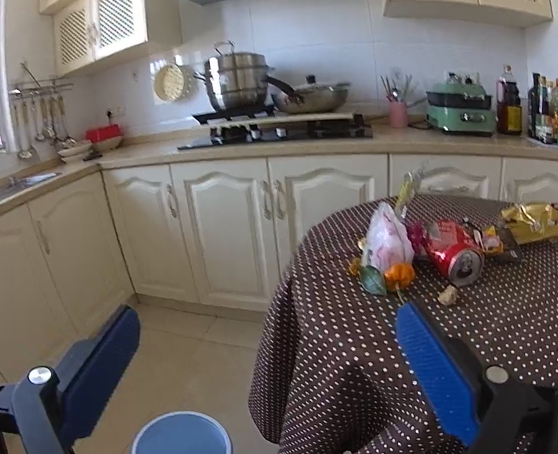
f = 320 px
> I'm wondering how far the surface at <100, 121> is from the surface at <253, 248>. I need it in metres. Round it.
1.5
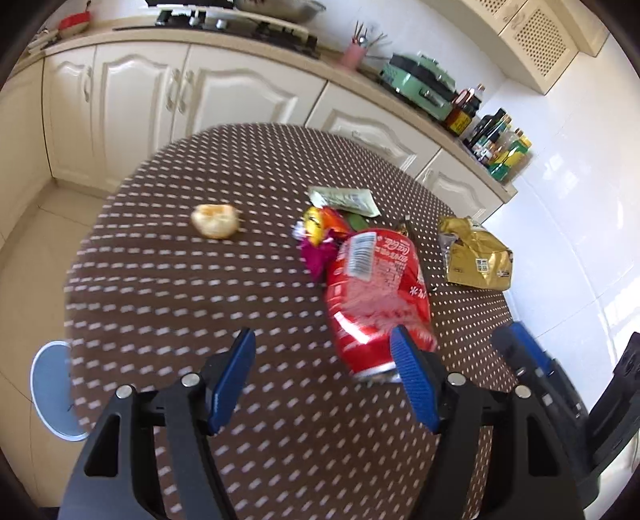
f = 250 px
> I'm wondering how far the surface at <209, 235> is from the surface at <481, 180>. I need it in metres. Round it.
0.9
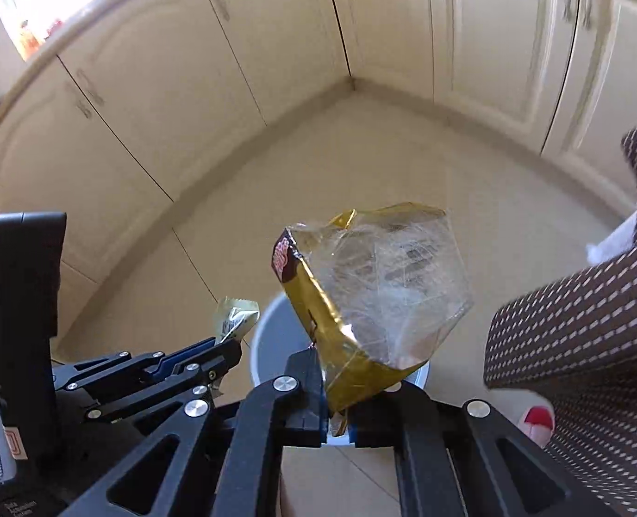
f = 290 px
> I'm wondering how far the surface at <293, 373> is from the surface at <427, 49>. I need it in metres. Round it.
1.0
